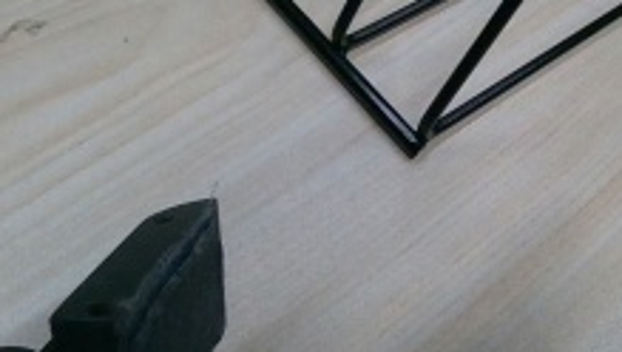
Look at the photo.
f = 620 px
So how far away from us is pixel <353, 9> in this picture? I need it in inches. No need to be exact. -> approx. 6 inches
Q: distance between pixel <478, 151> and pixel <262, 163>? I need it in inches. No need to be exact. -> approx. 2 inches
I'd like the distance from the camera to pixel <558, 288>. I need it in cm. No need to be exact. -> approx. 13 centimetres
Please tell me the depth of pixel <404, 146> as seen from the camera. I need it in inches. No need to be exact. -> approx. 6 inches
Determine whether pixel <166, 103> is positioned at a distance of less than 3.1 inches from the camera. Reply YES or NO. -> NO
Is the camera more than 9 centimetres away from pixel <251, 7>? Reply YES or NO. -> YES
